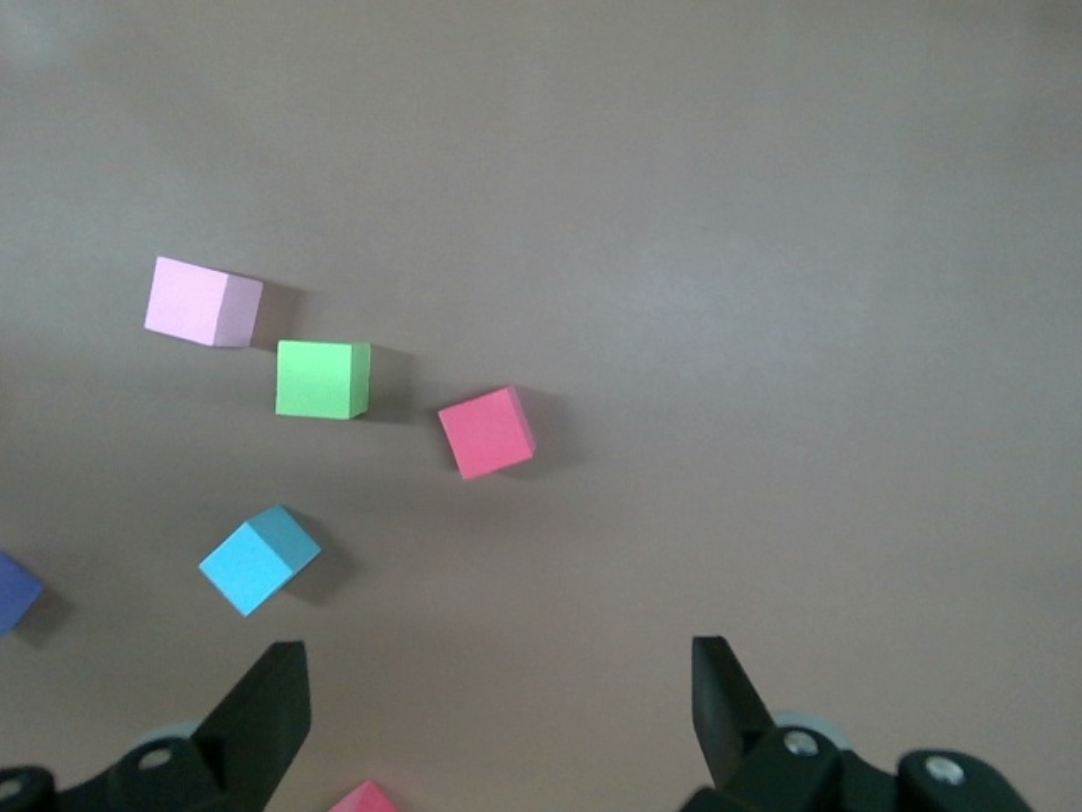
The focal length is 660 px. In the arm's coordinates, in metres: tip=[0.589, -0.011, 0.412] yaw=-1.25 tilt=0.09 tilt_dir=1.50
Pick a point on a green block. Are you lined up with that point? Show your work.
Green block: pixel (322, 376)
Spot straight below the gripper: (567, 438)
Gap right in the picture ≈ -0.194 m
Gap up in the picture ≈ 0.058 m
Picture right, in the arm's axes = (cos(yaw), sin(yaw)) = (cos(-1.25), sin(-1.25)) = (0.315, -0.949)
Picture up, in the arm's axes = (-sin(yaw), cos(yaw)) = (0.949, 0.315)
Move = gap right × picture right + gap up × picture up = -0.194 × (0.315, -0.949) + 0.058 × (0.949, 0.315) = (-0.006, 0.202) m
New position = tip + move = (0.589, -0.011) + (-0.006, 0.202) = (0.583, 0.191) m
Distance to move = √((-0.006)² + 0.202²) = 0.202 m
Lined up (within 0.02 m)? 0.202 ≥ 0.02, so no
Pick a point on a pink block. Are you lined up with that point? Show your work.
Pink block: pixel (491, 435)
Spot straight below the gripper: (567, 438)
Gap right in the picture ≈ -0.058 m
Gap up in the picture ≈ 0.010 m
Picture right, in the arm's axes = (cos(yaw), sin(yaw)) = (cos(-1.25), sin(-1.25)) = (0.315, -0.949)
Picture up, in the arm's axes = (-sin(yaw), cos(yaw)) = (0.949, 0.315)
Move = gap right × picture right + gap up × picture up = -0.058 × (0.315, -0.949) + 0.010 × (0.949, 0.315) = (-0.009, 0.058) m
New position = tip + move = (0.589, -0.011) + (-0.009, 0.058) = (0.580, 0.047) m
Distance to move = √((-0.009)² + 0.058²) = 0.059 m
Lined up (within 0.02 m)? 0.059 ≥ 0.02, so no
